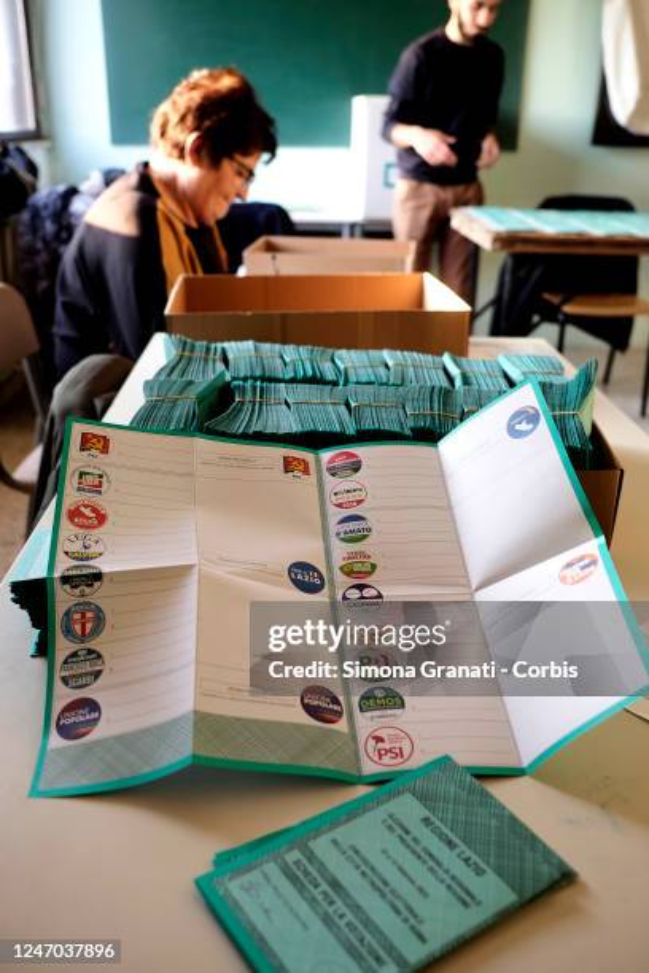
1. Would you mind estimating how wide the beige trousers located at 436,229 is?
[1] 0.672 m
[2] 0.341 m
2
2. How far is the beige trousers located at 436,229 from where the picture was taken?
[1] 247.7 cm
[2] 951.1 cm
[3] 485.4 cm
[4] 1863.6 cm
3
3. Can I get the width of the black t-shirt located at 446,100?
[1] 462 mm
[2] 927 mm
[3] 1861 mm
1
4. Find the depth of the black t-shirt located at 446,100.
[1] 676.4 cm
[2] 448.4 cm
2
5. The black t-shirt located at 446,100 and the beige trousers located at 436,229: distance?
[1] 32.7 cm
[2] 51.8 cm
2
